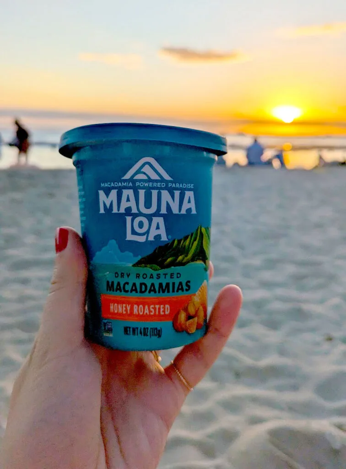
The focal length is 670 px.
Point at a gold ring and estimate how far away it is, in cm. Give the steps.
Pixel: (181, 377)
Edge pixels: (170, 362), (191, 390)
Span in pixels = sqrt((191 - 170)^2 + (390 - 362)^2) = 35 px
Real span: about 1.9 cm
Distance = focal length * real span / span in pixels = 670 * 1.9 / 35 = 36.4 cm
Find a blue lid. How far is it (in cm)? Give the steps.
Pixel: (139, 134)
Edge pixels: (62, 135), (225, 138)
Span in pixels = sqrt((225 - 62)^2 + (138 - 135)^2) = 163 px
Real span: about 7.5 cm
Distance = focal length * real span / span in pixels = 670 * 7.5 / 163 = 30.8 cm
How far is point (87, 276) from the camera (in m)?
0.326
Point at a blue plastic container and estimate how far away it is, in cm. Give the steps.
Pixel: (145, 230)
Edge pixels: (139, 125), (149, 348)
Span in pixels = sqrt((149 - 139)^2 + (348 - 125)^2) = 223 px
Real span: about 10.4 cm
Distance = focal length * real span / span in pixels = 670 * 10.4 / 223 = 31.2 cm
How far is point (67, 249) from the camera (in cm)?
32.1
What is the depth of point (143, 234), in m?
0.309
